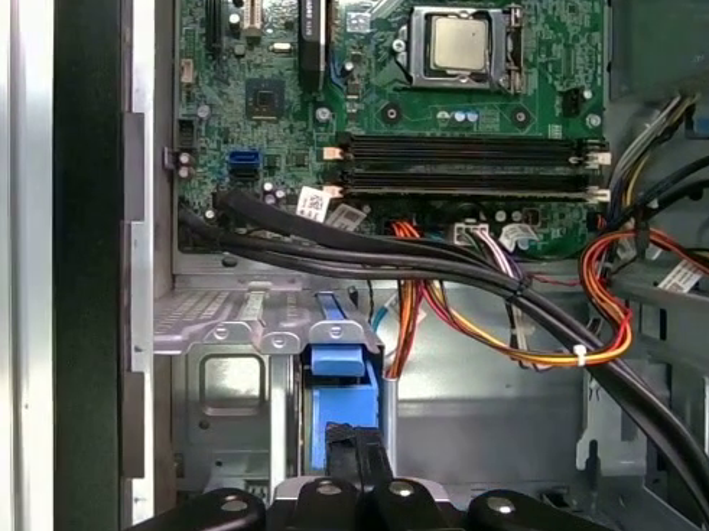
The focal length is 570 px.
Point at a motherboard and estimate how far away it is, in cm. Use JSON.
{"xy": [393, 32], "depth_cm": 32.1}
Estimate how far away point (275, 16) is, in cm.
31.5
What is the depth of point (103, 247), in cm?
16.0
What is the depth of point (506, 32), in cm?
32.0
